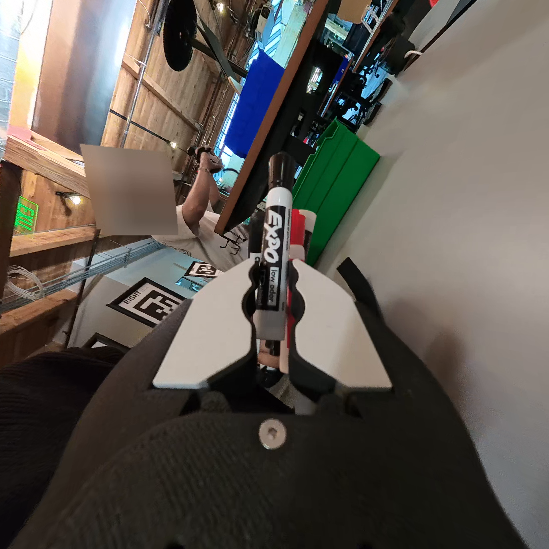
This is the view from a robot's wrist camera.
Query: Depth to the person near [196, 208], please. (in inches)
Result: Around 38.7 inches
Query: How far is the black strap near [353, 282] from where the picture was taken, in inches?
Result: Around 10.3 inches
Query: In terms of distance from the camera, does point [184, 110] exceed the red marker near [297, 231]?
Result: Yes
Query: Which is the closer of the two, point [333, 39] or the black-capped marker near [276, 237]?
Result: The black-capped marker near [276, 237]
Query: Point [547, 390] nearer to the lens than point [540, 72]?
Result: Yes
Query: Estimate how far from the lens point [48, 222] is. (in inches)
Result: Around 125.4 inches
